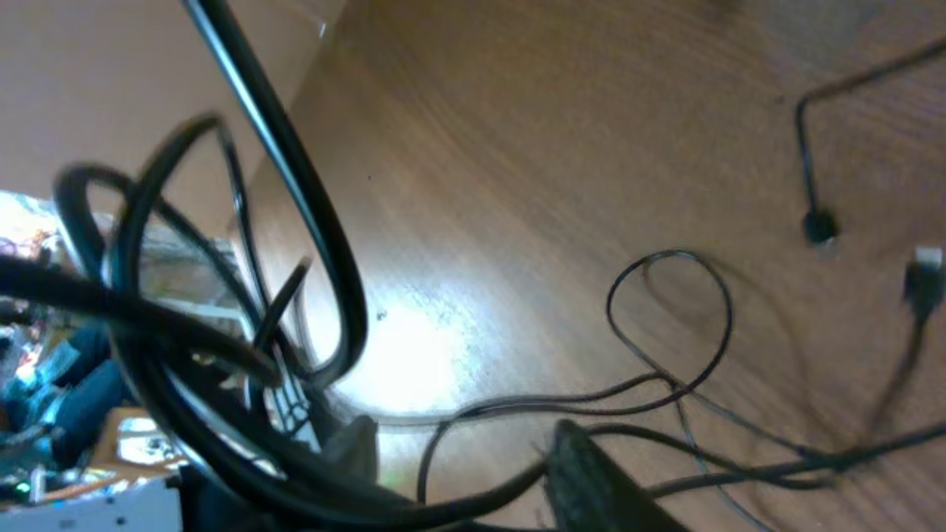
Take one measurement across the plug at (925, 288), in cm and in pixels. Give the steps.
True size ≈ 3.7 cm
Edge pixels: (925, 247), (925, 319)
Apparent size = 319 - 247 = 72 px
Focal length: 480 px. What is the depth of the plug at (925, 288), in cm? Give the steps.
Depth = focal length · true size / apparent size = 480 · 3.7 / 72 = 24.7 cm
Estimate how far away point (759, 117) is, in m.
0.312
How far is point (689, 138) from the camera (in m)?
0.339
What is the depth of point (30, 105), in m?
0.597
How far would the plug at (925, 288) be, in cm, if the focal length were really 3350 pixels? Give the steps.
Depth = focal length · true size / apparent size = 3350 · 3.7 / 72 = 172.2 cm
